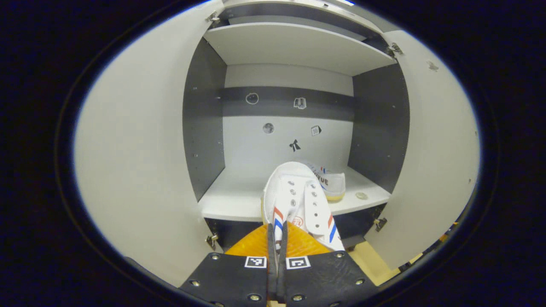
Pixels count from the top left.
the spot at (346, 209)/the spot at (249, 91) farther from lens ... spot at (249, 91)
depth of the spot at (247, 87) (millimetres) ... 320
